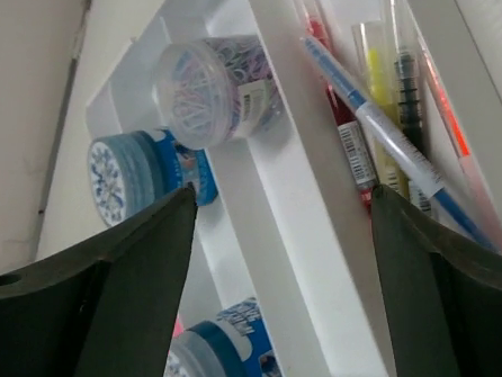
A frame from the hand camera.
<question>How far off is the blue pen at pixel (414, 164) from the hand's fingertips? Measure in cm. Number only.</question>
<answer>7</answer>
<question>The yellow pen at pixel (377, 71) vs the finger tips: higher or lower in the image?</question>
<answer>higher</answer>
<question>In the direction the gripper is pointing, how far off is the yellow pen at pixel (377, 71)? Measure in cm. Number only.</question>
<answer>7</answer>
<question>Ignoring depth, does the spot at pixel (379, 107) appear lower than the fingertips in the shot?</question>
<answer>no</answer>
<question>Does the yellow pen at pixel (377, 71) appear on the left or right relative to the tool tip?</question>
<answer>right</answer>
